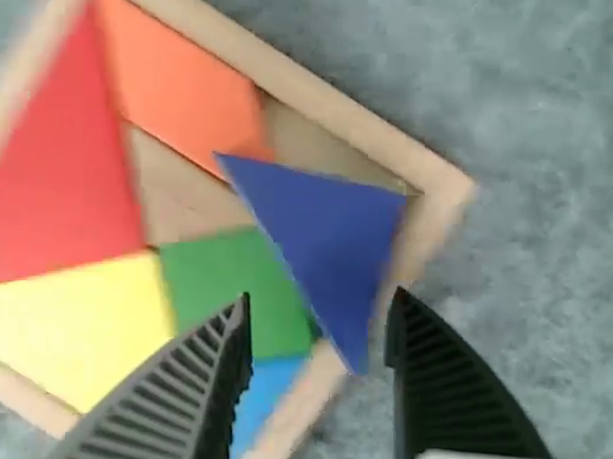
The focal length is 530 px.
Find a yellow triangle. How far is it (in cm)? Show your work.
Pixel: (72, 330)
Endpoints: (43, 276), (72, 406)
Apparent span = sqrt((72 - 43)^2 + (406 - 276)^2) = 133 px
Physical span: about 3.7 cm
Depth = focal length * physical span / apparent span = 530 * 3.7 / 133 = 14.7 cm
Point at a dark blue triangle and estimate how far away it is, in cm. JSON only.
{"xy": [330, 227], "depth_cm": 13.1}
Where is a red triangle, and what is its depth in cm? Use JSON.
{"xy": [55, 206], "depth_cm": 14.6}
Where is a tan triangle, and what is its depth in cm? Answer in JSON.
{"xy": [186, 204], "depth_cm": 14.3}
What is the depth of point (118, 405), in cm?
9.0
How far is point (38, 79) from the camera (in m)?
0.143
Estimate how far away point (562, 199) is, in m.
0.144
